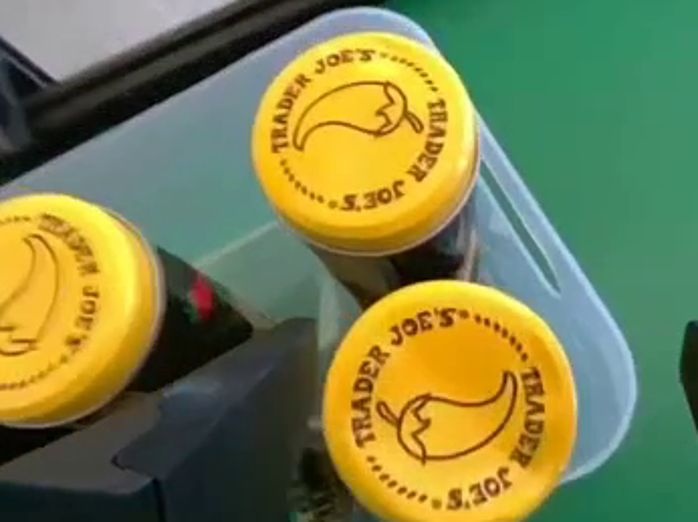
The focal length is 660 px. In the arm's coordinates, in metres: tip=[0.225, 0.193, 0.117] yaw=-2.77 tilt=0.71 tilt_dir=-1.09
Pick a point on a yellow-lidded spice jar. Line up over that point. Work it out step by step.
Yellow-lidded spice jar: pixel (448, 402)
Spot straight below the gripper: (483, 363)
Offset right in the picture ≈ -0.007 m
Offset up in the picture ≈ -0.007 m
Picture right, in the arm's axes = (cos(yaw), sin(yaw)) = (cos(-2.77), sin(-2.77)) = (-0.932, -0.363)
Picture up, in the arm's axes = (-sin(yaw), cos(yaw)) = (0.363, -0.932)
Move = offset right × picture right + offset up × picture up = -0.007 × (-0.932, -0.363) + (-0.007) × (0.363, -0.932) = (0.004, 0.009) m
Goal = tip + move = (0.225, 0.193) + (0.004, 0.009) = (0.229, 0.202) m
Length of the move = √(0.004² + 0.009²) = 0.010 m
Already lined up (within 0.02 m)? 0.010 < 0.02, so yes
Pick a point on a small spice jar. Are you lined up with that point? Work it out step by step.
Small spice jar: pixel (63, 317)
Spot straight below the gripper: (483, 363)
Offset right in the picture ≈ -0.085 m
Offset up in the picture ≈ 0.011 m
Picture right, in the arm's axes = (cos(yaw), sin(yaw)) = (cos(-2.77), sin(-2.77)) = (-0.932, -0.363)
Picture up, in the arm's axes = (-sin(yaw), cos(yaw)) = (0.363, -0.932)
Move = offset right × picture right + offset up × picture up = -0.085 × (-0.932, -0.363) + 0.011 × (0.363, -0.932) = (0.083, 0.021) m
Goal = tip + move = (0.225, 0.193) + (0.083, 0.021) = (0.308, 0.214) m
Length of the move = √(0.083² + 0.021²) = 0.086 m
Lined up (within 0.02 m)? 0.086 ≥ 0.02, so no
